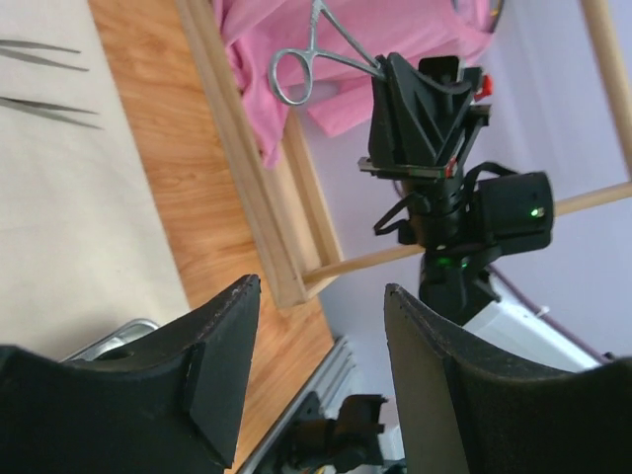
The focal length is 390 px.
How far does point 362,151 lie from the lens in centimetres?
78.8

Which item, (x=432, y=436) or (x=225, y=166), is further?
(x=225, y=166)

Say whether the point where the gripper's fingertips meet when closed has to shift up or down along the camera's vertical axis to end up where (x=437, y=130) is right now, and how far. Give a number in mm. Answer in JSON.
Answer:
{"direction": "up", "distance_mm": 99}

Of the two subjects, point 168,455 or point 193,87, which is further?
point 193,87

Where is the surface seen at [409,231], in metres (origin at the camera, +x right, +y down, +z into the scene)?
(0.090, -0.009, 0.401)

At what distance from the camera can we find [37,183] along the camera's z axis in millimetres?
333

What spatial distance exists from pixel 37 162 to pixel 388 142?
1.005ft

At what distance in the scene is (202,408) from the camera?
0.265 ft

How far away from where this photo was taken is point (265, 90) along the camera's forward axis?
0.742 meters

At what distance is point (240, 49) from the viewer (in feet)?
2.200

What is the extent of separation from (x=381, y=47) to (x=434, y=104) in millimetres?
442

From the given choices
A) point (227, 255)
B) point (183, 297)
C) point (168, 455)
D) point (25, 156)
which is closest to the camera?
point (168, 455)

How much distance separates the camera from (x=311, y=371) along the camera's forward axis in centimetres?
68.7

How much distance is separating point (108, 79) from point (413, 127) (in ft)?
1.200

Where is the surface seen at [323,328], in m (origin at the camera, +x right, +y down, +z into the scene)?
(0.003, 0.178, 0.782)

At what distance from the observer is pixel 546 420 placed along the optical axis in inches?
1.81

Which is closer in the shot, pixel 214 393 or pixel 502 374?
pixel 502 374

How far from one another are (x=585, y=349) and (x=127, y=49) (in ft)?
2.094

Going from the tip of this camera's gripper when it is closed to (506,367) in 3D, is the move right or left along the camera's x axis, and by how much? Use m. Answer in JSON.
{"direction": "right", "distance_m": 0.034}

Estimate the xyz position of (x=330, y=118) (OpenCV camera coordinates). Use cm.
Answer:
(1.6, -23.4, 73.7)

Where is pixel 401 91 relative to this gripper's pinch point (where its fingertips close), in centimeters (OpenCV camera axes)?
(5.2, -11.5, 10.0)

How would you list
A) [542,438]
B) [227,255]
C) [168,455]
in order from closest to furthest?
1. [542,438]
2. [168,455]
3. [227,255]

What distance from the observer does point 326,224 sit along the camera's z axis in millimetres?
821

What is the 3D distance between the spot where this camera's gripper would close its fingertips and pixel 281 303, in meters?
0.501

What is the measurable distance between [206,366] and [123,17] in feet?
1.863

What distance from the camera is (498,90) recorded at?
680 millimetres

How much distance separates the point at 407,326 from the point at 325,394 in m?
0.658
